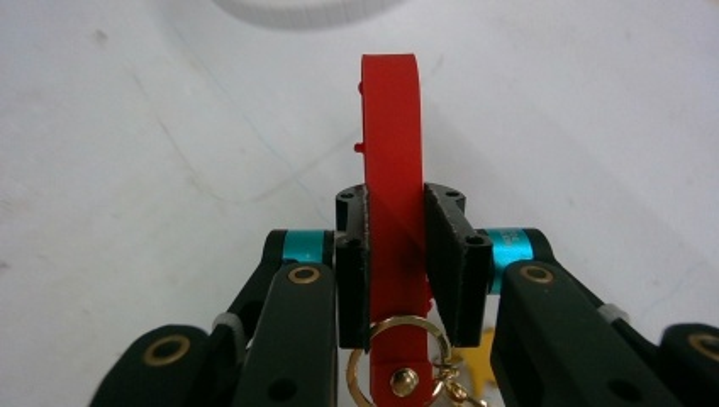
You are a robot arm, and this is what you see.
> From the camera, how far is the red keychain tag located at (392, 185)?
10.6 cm
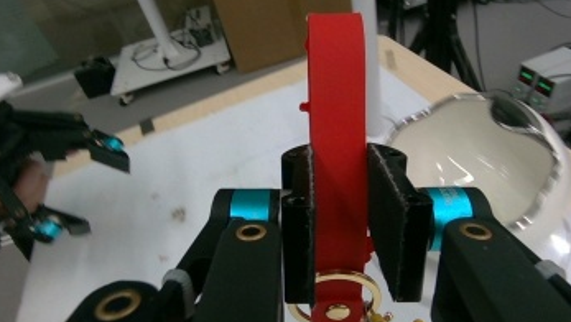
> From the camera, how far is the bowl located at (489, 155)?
28.7 cm
